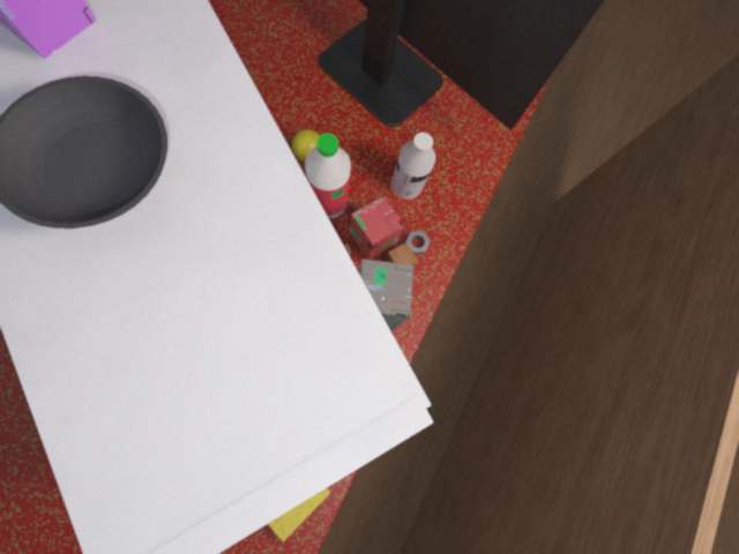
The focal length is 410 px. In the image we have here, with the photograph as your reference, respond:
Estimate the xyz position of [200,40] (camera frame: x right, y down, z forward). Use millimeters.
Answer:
(-106, -148, 260)

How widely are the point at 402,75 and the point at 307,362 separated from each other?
77.4 centimetres

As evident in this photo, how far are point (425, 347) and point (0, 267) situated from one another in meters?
1.310

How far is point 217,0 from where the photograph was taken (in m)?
0.853

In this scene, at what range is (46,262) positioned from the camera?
0.218 metres

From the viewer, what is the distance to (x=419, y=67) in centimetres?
84.6

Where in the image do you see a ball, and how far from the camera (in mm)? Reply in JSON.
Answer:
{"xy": [304, 143], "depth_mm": 730}

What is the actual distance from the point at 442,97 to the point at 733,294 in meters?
0.593

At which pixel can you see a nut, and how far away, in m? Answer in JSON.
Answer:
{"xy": [422, 238], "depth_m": 0.748}

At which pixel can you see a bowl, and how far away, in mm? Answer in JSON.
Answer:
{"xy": [80, 151], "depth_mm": 230}

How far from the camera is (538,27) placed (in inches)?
21.12

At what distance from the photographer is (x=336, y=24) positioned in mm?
866

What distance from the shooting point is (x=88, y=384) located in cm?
20.5

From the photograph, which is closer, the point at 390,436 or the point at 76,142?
the point at 390,436

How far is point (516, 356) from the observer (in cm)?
119.0

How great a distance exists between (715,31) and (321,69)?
2163 mm

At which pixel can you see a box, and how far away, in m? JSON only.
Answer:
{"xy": [375, 227], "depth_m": 0.663}

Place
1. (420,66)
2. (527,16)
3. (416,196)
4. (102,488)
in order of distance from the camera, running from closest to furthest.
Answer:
(102,488) < (527,16) < (416,196) < (420,66)

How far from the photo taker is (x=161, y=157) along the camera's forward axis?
21.8 cm

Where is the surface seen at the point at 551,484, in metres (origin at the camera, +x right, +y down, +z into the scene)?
(0.325, 0.371, 0.741)

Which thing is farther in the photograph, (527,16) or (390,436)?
(527,16)
